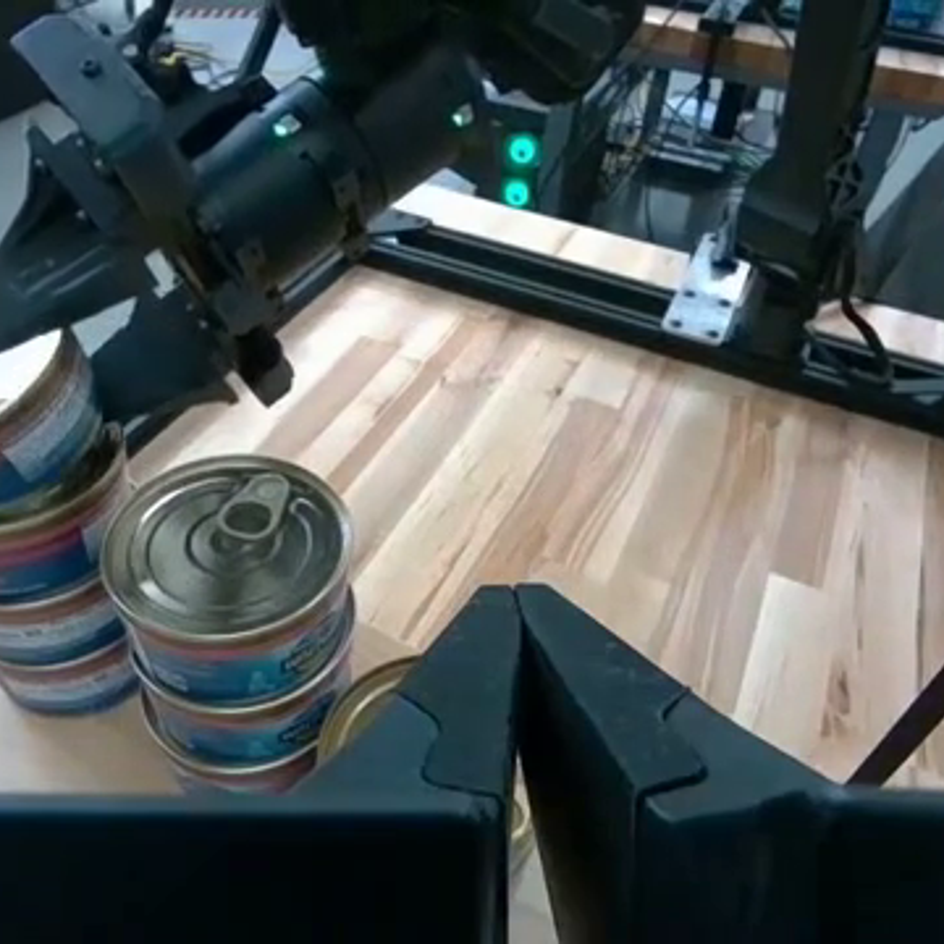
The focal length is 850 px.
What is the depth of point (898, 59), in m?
1.453
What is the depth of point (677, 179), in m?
2.604
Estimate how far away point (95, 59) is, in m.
0.225
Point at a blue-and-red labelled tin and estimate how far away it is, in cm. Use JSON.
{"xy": [79, 685], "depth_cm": 37.7}
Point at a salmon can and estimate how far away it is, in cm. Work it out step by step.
Pixel: (255, 732)
Edge pixels: (155, 717), (335, 696)
Apparent size = sqrt((335 - 155)^2 + (717 - 696)^2) = 181 px
True size ≈ 6.7 cm
Depth = focal length * true size / apparent size = 850 * 6.7 / 181 = 31.5 cm
